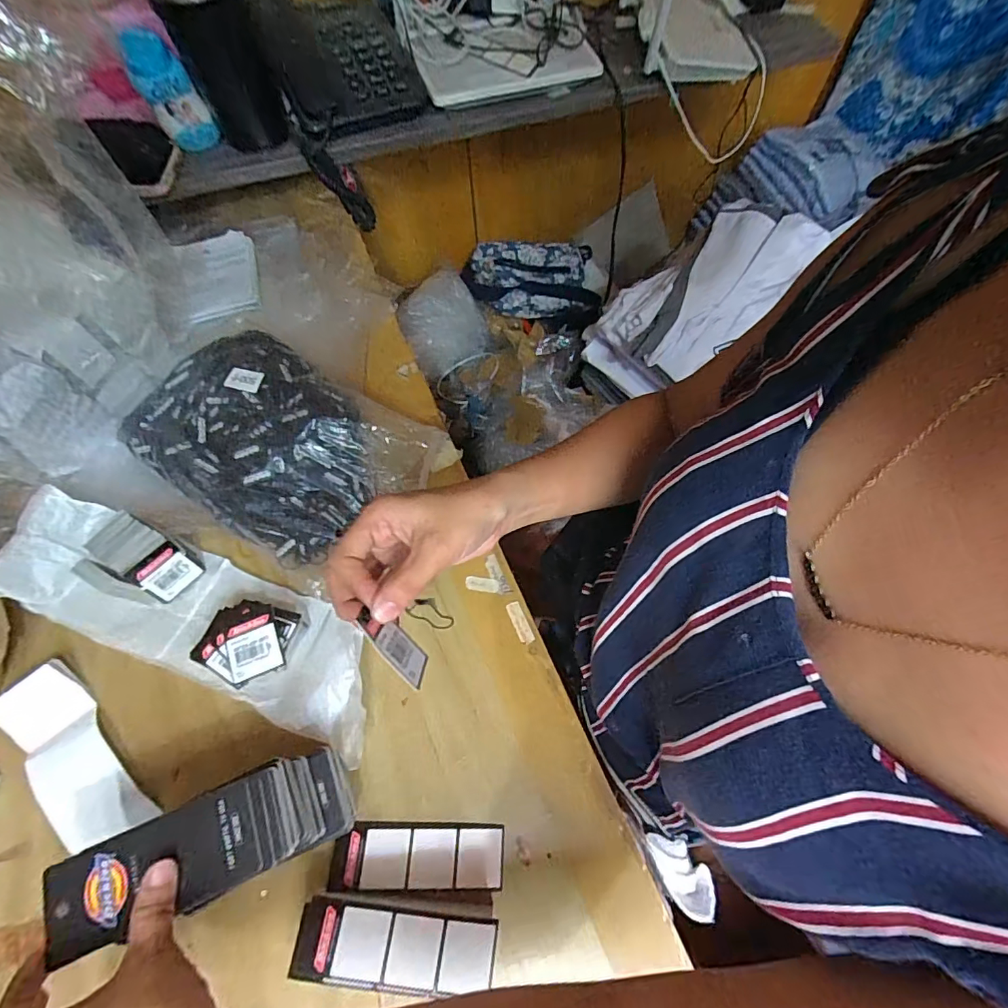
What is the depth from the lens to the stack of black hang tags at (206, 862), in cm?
28.9
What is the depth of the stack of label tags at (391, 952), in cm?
31.5
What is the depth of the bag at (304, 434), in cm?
43.8
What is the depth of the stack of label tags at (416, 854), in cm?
34.6
